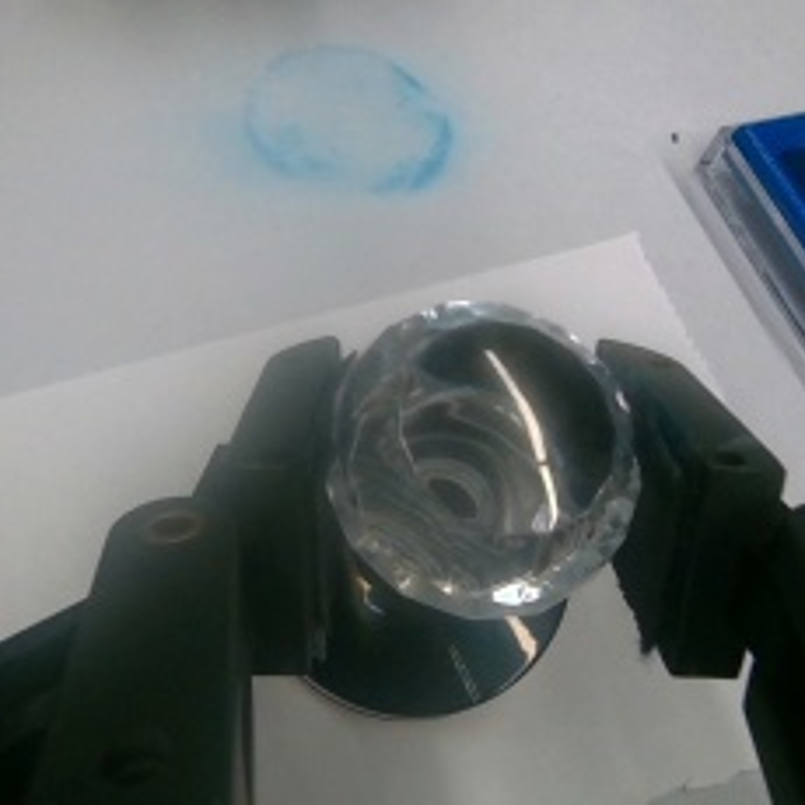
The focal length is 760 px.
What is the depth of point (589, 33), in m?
0.21
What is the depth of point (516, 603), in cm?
8.1
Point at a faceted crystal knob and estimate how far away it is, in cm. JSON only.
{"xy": [446, 428], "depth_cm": 8.8}
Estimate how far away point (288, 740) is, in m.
0.12
